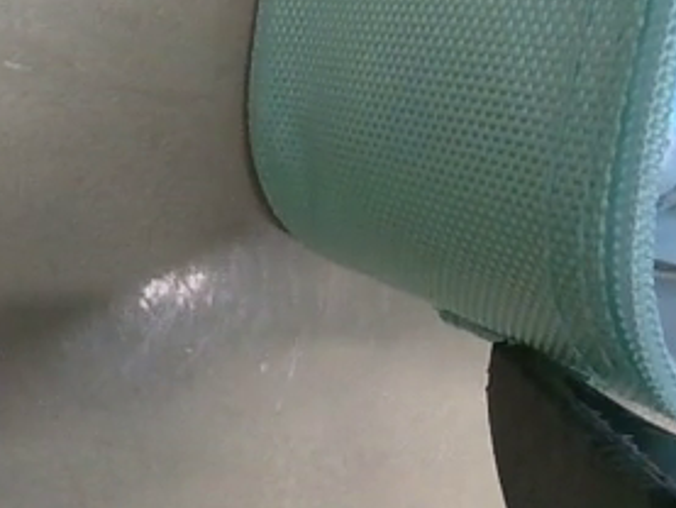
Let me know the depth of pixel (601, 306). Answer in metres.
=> 0.11 metres, roughly.
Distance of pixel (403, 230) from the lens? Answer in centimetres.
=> Its depth is about 14 centimetres.
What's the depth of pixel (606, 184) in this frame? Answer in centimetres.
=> The camera is 11 centimetres from pixel (606, 184).
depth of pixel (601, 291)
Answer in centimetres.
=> It's about 11 centimetres away.
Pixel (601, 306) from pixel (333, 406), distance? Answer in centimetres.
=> Estimated: 10 centimetres.
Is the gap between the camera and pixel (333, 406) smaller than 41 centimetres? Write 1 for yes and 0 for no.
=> 1
